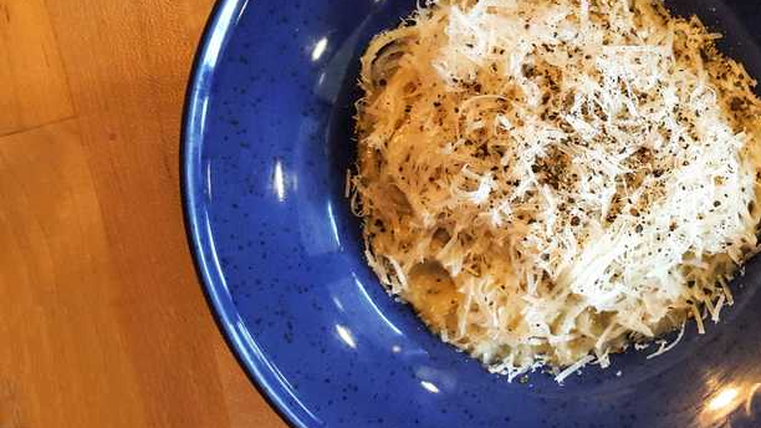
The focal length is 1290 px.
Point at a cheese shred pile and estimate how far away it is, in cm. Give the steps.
Pixel: (558, 166)
Edges: (361, 83), (760, 244)
Apparent span = √((760 − 361)² + (244 − 83)²) = 430 px
Real span ≈ 14.0 cm
Depth = focal length × real span ÷ apparent span = 1290 × 14.0 ÷ 430 = 42.0 cm
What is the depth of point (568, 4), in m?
0.427
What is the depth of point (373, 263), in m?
0.432
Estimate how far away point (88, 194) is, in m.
0.447
